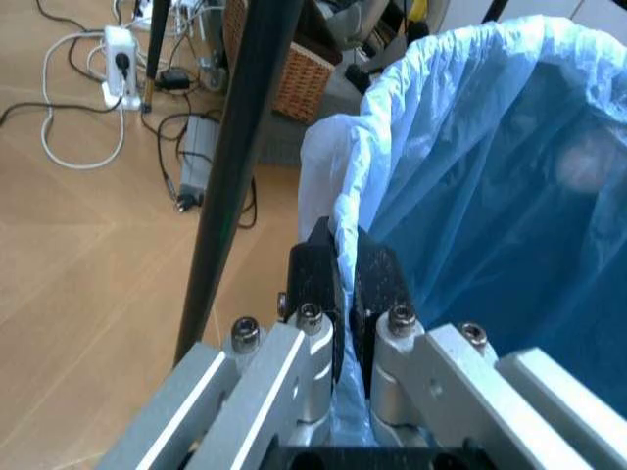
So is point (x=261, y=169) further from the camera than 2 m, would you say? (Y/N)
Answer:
N.
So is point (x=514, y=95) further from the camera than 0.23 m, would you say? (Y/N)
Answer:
N.
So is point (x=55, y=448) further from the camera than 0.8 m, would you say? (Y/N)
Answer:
N.
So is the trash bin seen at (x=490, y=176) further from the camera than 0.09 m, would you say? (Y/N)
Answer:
Y.
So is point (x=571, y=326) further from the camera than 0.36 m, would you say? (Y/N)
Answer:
N.
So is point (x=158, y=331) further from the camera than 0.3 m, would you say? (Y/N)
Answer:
Y.
